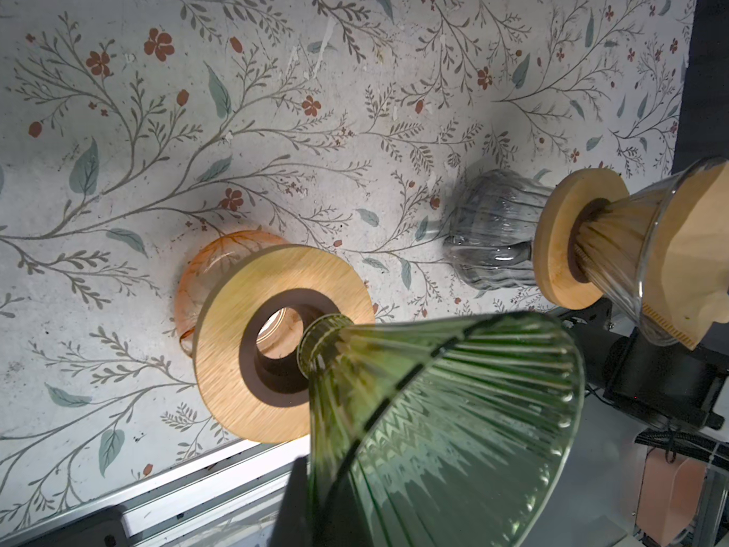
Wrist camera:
The estimated depth of the spot at [16, 432] from the camera is 19.6 cm.
Relative to the camera, the spot at [123, 283] sits at a depth of 21.5 cm.
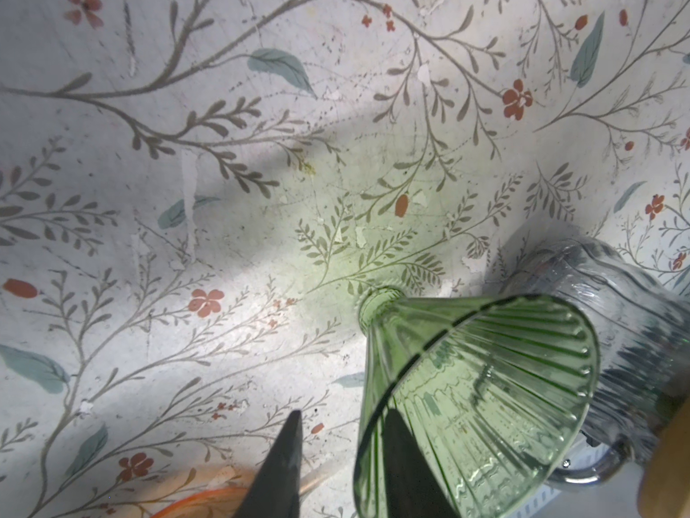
The estimated depth of the spot at [606, 346] from the camera is 14.7 cm.
Relative to the camera, the spot at [199, 340] sits at a depth of 13.8 cm.
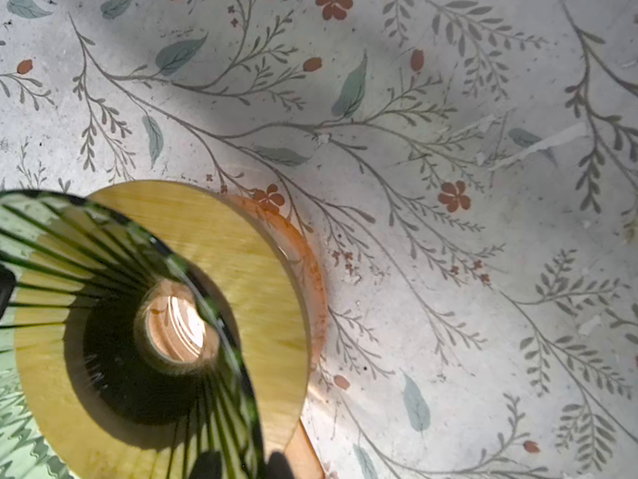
The estimated depth of the spot at [266, 368] from the camera is 13.6 cm.
Relative to the camera, the spot at [19, 131] sits at a depth of 24.2 cm.
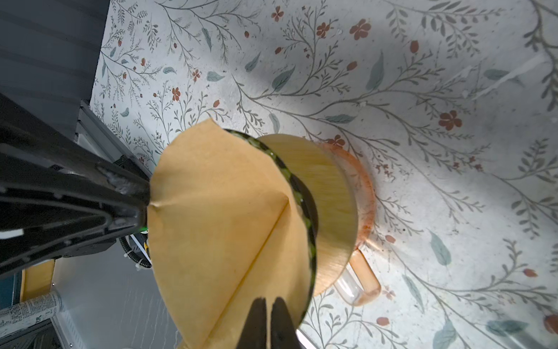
The estimated depth of the spot at [369, 211] from the camera is 21.5 cm.
Relative to the camera, the spot at [47, 273] sits at a depth of 59.5 cm.
